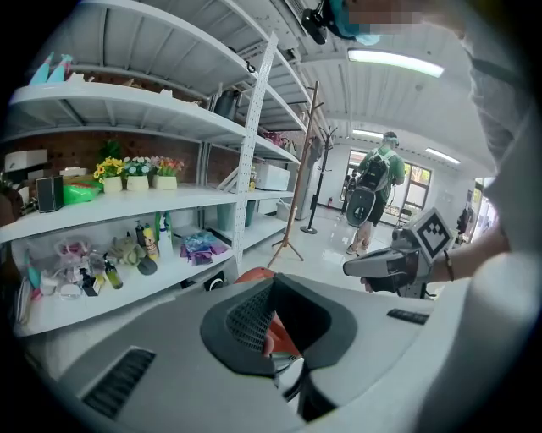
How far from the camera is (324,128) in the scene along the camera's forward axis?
3.194 meters

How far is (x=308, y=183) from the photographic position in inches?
92.33

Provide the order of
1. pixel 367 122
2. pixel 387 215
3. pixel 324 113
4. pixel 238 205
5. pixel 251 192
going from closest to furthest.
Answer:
pixel 238 205, pixel 251 192, pixel 367 122, pixel 324 113, pixel 387 215

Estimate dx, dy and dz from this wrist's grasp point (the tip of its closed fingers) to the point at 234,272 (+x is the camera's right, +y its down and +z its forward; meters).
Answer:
(-0.173, 0.184, 0.384)

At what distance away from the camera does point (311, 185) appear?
2475 mm

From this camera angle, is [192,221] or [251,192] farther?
[192,221]

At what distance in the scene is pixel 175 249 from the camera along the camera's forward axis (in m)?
0.756

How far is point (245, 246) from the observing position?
106.0 cm

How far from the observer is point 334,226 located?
8.801 feet

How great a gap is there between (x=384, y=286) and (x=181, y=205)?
0.749m

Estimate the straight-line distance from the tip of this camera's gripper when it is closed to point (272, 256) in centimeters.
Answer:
122.3

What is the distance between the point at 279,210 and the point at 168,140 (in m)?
1.547

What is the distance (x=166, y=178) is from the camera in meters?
0.599

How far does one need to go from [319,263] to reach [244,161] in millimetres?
1203

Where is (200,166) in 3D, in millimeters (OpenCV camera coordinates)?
(-687, -467, 1055)

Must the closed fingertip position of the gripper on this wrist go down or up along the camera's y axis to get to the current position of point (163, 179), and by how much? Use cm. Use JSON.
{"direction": "up", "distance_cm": 26.3}

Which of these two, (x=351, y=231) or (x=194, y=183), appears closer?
(x=194, y=183)

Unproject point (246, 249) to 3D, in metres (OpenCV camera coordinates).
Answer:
(-0.284, 0.359, 1.305)

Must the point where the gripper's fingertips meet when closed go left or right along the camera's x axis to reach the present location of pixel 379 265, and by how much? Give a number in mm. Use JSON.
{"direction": "right", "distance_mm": 158}

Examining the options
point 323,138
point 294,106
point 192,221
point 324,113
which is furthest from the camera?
point 323,138

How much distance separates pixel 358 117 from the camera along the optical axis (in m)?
2.464

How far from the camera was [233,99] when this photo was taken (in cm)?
57.4

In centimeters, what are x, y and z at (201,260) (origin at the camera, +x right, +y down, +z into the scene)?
(-45.4, 28.0, 72.3)

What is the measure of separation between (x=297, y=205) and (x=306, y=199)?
0.668 feet

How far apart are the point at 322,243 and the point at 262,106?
5.961 ft

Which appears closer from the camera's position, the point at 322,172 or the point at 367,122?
the point at 322,172

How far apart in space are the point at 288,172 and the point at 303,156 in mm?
495
